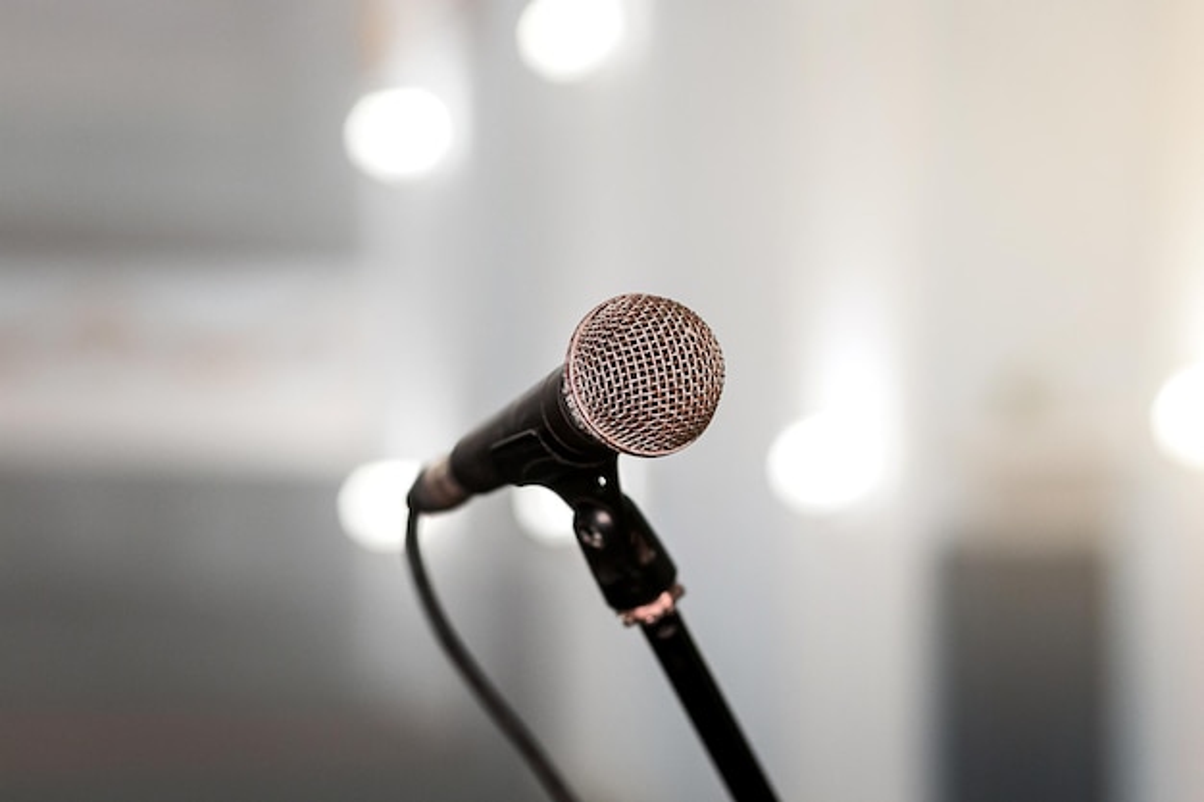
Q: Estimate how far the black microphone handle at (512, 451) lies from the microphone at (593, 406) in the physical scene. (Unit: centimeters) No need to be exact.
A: 6 cm
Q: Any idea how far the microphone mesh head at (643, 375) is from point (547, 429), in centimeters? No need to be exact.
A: 4 cm
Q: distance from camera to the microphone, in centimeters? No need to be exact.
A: 54 cm
